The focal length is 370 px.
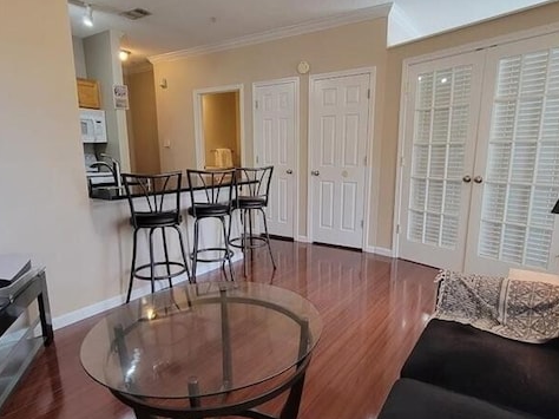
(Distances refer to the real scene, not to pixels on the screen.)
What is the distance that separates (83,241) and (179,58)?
3934mm

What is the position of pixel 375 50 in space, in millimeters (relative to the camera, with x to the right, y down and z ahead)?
(1038, -1709, 4012)

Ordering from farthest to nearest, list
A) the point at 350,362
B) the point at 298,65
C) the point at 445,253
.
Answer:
the point at 298,65 > the point at 445,253 > the point at 350,362

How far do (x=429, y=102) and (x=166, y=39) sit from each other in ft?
11.5

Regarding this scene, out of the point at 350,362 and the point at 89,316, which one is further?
the point at 89,316

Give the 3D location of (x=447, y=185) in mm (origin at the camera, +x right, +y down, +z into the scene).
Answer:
(1659, -227, 3612)

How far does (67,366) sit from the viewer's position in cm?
209

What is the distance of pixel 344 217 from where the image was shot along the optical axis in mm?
4502

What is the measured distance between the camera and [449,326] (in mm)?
1645

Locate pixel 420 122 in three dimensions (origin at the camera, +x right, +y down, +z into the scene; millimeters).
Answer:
(1454, -893, 3802)

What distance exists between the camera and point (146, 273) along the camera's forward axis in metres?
3.07

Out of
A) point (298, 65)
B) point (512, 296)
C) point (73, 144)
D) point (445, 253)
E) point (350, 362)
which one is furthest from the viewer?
point (298, 65)

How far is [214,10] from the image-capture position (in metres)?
4.00

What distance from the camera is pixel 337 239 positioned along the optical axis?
4.60 meters

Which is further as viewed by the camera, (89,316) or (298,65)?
(298,65)

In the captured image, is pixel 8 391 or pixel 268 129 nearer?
pixel 8 391

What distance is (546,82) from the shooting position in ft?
9.62

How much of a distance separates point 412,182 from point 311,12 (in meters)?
2.13

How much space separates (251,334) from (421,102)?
3.03 meters

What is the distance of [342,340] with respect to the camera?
235 cm

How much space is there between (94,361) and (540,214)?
3.37 m

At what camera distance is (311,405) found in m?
1.76

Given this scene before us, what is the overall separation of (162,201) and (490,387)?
2.49 meters
